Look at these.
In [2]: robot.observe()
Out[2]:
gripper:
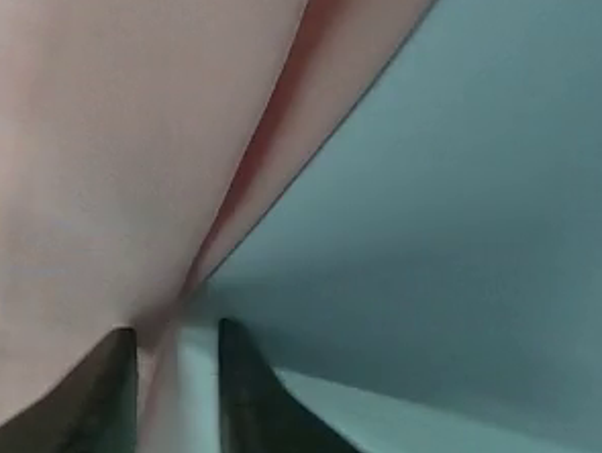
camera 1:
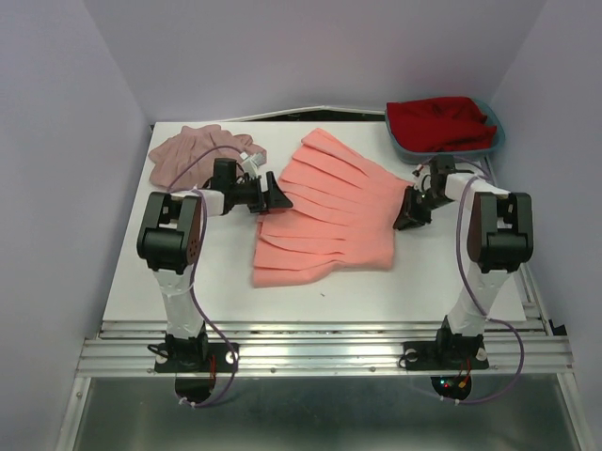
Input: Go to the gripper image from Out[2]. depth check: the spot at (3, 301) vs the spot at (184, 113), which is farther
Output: the spot at (3, 301)
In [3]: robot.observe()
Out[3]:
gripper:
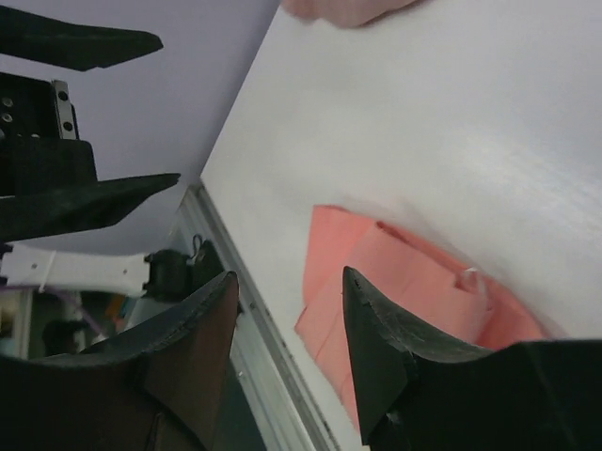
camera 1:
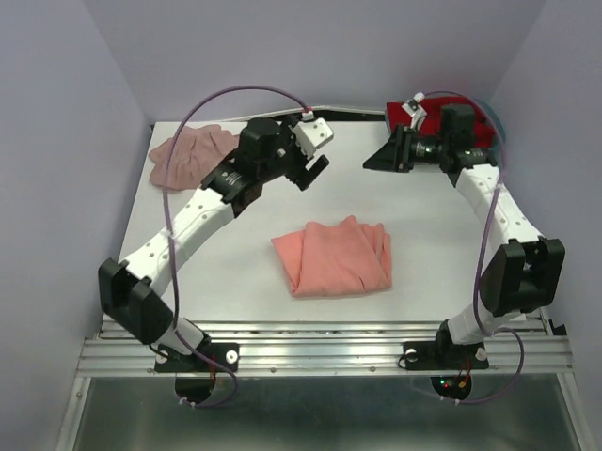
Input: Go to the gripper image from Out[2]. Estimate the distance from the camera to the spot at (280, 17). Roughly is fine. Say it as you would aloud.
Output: one hundred six millimetres
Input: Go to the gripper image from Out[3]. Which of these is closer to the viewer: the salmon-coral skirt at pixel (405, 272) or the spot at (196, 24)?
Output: the salmon-coral skirt at pixel (405, 272)
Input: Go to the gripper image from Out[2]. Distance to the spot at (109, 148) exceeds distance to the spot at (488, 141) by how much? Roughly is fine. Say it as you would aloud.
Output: twenty-four millimetres
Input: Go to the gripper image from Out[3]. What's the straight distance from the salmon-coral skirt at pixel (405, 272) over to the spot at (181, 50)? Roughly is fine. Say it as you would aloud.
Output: six hundred eighteen millimetres
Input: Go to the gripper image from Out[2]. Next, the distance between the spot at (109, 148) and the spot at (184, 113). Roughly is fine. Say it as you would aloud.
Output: seventeen millimetres
